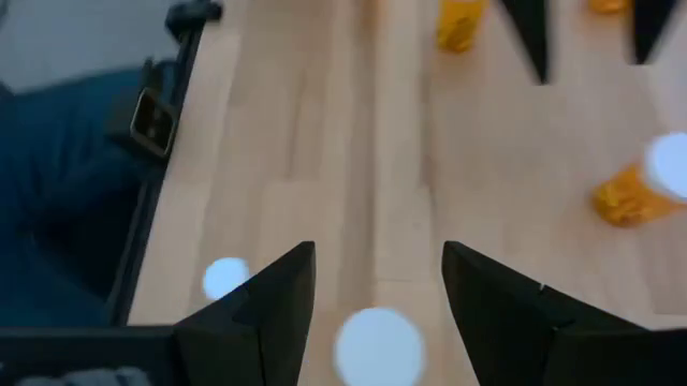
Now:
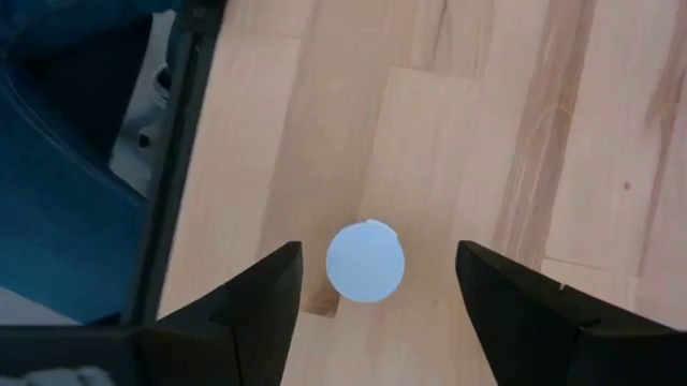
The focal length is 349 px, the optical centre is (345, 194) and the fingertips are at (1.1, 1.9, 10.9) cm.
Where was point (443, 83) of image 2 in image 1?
[297, 185]
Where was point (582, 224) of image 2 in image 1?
[395, 254]
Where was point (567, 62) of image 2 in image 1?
[366, 155]
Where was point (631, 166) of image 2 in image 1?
[417, 212]
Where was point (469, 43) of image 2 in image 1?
[309, 159]
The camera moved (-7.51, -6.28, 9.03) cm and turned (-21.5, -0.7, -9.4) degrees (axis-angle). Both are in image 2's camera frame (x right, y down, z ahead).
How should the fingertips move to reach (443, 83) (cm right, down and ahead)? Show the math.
Same point in image 1: (297, 185)
Lens distortion: small
Without the rotation = (297, 185) rotated by (21.5, 0.7, 9.4) degrees = (311, 38)
Shift in x = 311 − 443 = -132 px
Pixels from centre = 311 − 345 = -34 px
Depth = (focal length × move right − pixels from centre × move ahead) / shift = (349 × (-7.51) − (-34) × 9.03) / (-132) = (-2620.99 − (-307.02)) / (-132) = -2313.97 / (-132) = 17.5 cm
Right of the camera = (x − centre x) × depth / focal length = (443 − 345) × 17.5 / 349 = 4.9 cm
Down from the camera = (y − centre y) × depth / focal length = (83 − 194) × 17.5 / 349 = -5.6 cm
From the fingertips = (right, down, depth) − fingertips = (4.9, -5.6, 17.5) − (1.1, 1.9, 10.9) = (3.8, -7.5, 6.6) cm
Would the fingertips close on that exact spot? no
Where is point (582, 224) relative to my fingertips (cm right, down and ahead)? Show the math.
Same point in image 1: (395, 254)
Lens distortion: small
Without the rotation = (395, 254) rotated by (21.5, 0.7, 9.4) degrees = (400, 130)
Shift in x = 400 − 582 = -182 px
Pixels from centre = 400 − 345 = 55 px
Depth = (focal length × move right − pixels from centre × move ahead) / shift = (349 × (-7.51) − 55 × 9.03) / (-182) = (-2620.99 − 496.65) / (-182) = -3117.64 / (-182) = 17.1 cm
Right of the camera ≈ 11.8 cm
Down from the camera ≈ 1.5 cm
From the fingertips = (right, down, depth) − fingertips = (11.8, 1.5, 17.1) − (1.1, 1.9, 10.9) = (10.7, -0.4, 6.2) cm
Would the fingertips close on that exact spot? no
